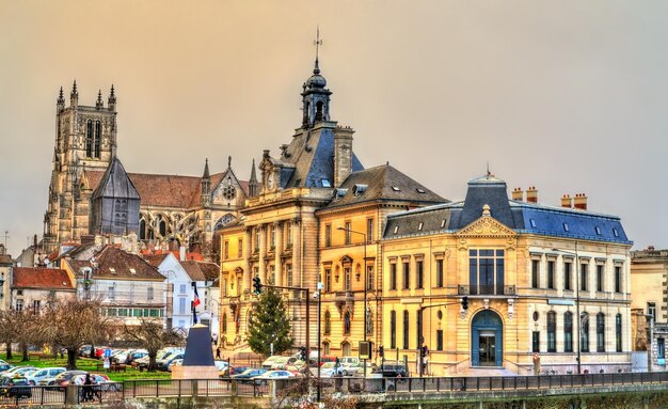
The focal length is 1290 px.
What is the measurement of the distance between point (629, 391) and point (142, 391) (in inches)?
1169

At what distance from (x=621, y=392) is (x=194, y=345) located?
25455 millimetres

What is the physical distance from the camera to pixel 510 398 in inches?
2584

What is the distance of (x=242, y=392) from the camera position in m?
58.9

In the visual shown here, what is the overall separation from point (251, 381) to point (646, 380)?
26598 millimetres

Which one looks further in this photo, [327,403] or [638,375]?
[638,375]

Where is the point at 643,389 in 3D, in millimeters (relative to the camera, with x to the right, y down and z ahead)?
(17682, 10530, 73812)

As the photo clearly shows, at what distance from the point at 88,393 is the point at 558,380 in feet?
87.1

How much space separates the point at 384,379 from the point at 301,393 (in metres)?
4.70

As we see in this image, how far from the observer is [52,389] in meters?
53.7

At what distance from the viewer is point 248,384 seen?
5962 centimetres

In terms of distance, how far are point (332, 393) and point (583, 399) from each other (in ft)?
55.9

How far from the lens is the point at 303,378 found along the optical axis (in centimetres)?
5997

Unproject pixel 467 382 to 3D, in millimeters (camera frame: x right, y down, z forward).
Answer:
(6721, 8943, 64938)

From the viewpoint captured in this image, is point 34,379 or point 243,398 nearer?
point 243,398

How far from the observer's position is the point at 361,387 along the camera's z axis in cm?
6112

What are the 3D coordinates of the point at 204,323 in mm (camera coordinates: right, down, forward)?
(-7014, 6407, 70000)

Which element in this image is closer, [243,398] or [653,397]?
[243,398]

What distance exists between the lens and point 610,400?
71750 millimetres

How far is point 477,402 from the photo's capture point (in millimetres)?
64438

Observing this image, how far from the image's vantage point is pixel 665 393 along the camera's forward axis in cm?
7556
